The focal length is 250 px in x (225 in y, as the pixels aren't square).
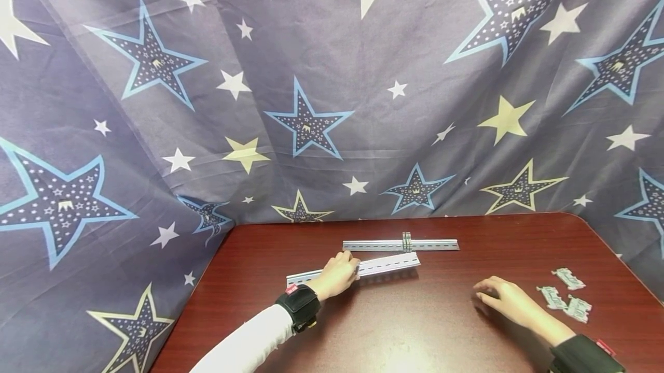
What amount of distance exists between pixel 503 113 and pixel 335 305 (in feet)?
1.912

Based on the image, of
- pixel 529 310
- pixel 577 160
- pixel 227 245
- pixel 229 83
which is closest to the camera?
pixel 529 310

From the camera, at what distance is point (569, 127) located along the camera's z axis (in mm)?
513

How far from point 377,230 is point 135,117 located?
649mm

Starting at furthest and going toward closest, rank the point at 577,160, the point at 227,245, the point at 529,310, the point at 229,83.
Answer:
the point at 227,245, the point at 577,160, the point at 229,83, the point at 529,310

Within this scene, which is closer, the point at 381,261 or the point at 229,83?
the point at 229,83

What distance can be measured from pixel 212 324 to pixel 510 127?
0.800 meters

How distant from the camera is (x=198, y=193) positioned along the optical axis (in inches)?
26.00

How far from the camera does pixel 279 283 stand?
63.8 centimetres

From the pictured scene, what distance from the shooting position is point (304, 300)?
41.0 cm

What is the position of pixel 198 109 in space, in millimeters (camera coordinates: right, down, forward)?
(-309, -183, 542)

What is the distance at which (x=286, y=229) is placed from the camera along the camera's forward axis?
785 mm

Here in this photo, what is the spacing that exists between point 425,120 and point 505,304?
38.2cm

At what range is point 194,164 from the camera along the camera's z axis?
0.617 metres

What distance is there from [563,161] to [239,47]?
733 mm

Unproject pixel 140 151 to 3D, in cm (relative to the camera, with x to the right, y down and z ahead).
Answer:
(-43.2, -8.3, 54.0)

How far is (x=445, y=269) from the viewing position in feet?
1.965

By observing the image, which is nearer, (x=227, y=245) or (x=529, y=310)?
(x=529, y=310)

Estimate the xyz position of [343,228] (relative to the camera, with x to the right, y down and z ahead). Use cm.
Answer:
(-0.1, 14.1, 76.2)

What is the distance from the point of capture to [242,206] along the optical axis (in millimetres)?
776

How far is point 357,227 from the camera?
763 mm

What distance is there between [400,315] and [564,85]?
0.563 m

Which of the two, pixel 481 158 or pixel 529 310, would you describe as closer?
pixel 529 310
